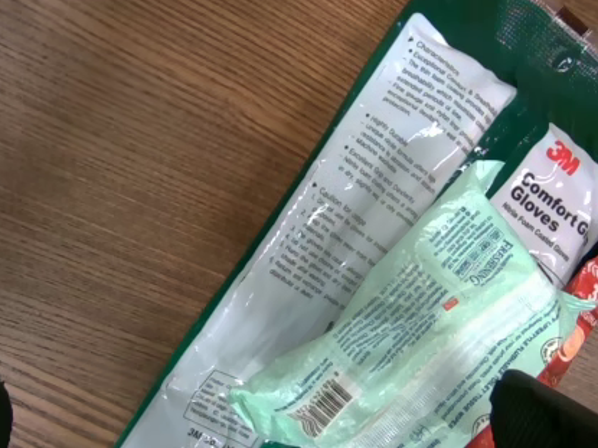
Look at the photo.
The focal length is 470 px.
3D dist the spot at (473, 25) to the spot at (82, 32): 15.4 cm.
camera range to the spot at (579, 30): 20.7 cm.
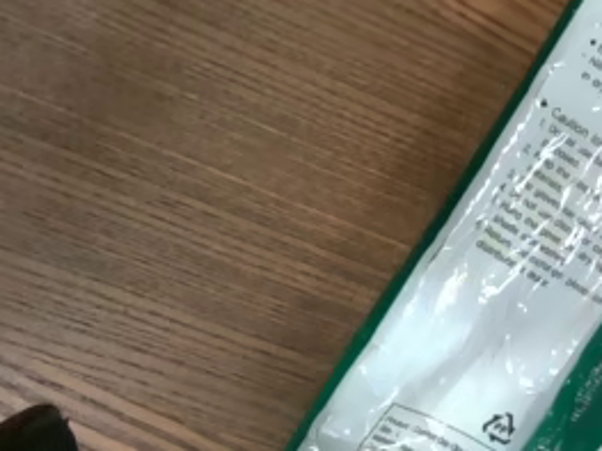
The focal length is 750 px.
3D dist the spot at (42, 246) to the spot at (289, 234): 5.9 cm.
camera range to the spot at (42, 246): 19.7 cm.
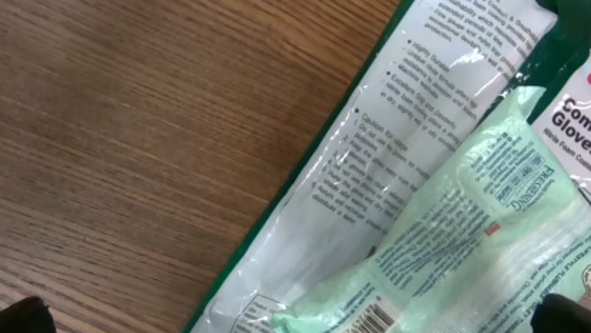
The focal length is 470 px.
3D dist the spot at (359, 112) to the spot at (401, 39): 3.3 cm.
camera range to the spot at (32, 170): 17.8 cm.
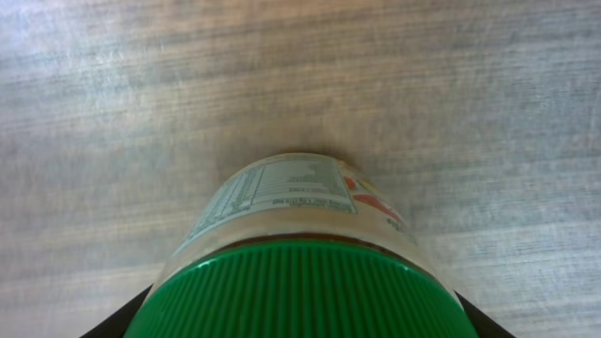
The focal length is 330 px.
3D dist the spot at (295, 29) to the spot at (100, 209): 9.2 cm.
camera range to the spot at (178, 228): 12.0 cm.
